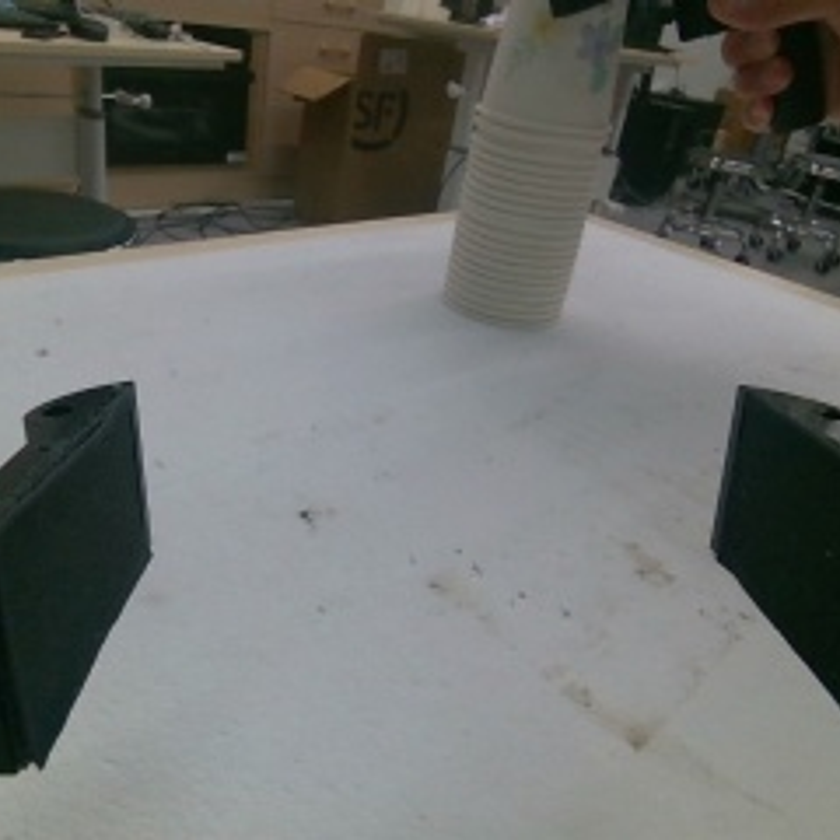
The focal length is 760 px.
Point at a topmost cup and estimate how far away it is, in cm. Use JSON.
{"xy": [551, 78], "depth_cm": 37.3}
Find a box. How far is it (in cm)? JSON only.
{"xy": [376, 113], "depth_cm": 264.1}
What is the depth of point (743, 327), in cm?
49.0
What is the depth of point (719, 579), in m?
0.26
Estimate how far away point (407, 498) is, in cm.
27.3
